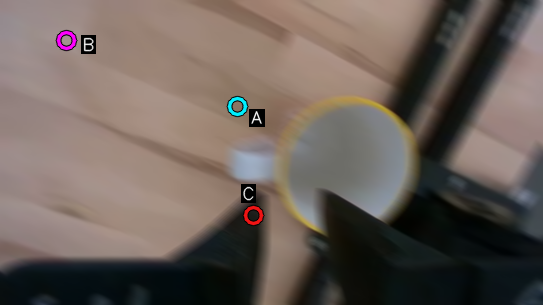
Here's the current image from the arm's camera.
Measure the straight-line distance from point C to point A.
186 mm
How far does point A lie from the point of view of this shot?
255 mm
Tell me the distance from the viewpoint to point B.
226 mm
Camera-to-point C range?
82 mm
